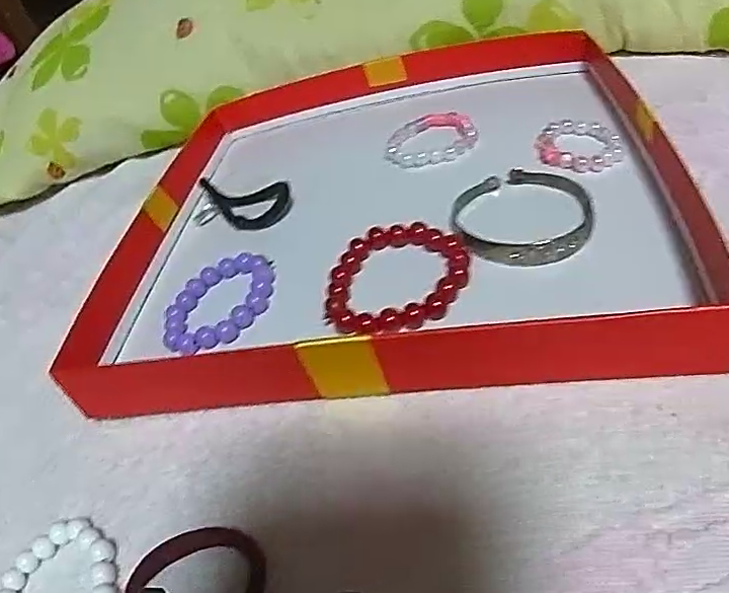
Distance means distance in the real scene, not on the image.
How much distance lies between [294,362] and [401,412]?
1.59 inches

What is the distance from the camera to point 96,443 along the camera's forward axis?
0.243 m

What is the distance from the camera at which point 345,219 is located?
30.6 centimetres

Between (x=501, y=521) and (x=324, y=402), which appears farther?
(x=324, y=402)

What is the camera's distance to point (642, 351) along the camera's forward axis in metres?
0.188

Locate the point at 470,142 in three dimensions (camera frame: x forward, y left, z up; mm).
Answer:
(328, -59, 84)

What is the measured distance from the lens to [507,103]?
1.183 feet

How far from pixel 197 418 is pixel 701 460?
0.184 m

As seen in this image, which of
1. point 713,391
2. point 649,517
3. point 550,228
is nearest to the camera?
point 649,517

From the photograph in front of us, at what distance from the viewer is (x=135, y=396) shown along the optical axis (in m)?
0.237

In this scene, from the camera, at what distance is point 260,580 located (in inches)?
6.82

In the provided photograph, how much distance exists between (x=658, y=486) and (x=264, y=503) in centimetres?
12.8

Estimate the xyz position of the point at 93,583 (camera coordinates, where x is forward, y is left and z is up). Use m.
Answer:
(0.186, 0.094, -0.099)

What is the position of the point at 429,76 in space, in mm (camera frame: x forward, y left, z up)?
(404, -48, 150)

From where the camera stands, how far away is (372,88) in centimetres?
41.4

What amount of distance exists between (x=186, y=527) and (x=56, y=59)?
1.576 feet

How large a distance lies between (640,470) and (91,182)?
481mm

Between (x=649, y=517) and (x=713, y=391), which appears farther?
(x=713, y=391)

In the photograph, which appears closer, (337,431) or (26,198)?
(337,431)

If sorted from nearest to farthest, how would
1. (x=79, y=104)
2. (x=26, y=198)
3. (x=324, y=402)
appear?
(x=324, y=402) → (x=79, y=104) → (x=26, y=198)

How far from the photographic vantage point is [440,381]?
8.22 inches

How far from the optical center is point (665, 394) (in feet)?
0.622

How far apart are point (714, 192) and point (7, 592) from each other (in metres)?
0.360
